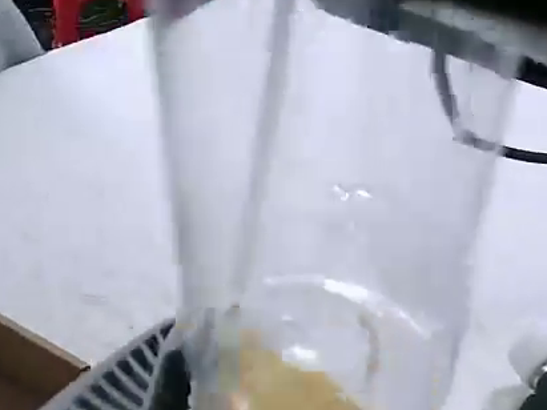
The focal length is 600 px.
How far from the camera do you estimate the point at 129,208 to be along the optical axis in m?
0.43

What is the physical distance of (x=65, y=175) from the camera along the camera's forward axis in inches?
18.09

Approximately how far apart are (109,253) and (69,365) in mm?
124

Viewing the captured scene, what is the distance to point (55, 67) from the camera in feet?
1.94

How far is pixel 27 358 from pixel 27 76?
0.36 meters

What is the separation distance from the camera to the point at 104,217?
16.77 inches

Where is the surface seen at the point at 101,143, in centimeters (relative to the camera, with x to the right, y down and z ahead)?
(-14.2, -5.1, 49.1)

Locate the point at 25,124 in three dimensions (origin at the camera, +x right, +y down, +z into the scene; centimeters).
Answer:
(-21.4, -7.0, 51.0)

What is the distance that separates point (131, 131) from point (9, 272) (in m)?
0.17

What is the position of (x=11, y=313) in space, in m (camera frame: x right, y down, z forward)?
(-0.159, 0.066, 0.357)

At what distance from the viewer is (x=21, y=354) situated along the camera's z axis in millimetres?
302

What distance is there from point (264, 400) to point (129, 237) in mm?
322

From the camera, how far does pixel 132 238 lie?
41.1 cm

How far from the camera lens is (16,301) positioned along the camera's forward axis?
366 mm

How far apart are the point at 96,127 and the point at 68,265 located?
0.526 feet

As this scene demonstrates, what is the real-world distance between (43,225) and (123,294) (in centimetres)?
9.4

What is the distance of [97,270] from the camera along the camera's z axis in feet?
1.27

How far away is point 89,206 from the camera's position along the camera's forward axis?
43.4 cm
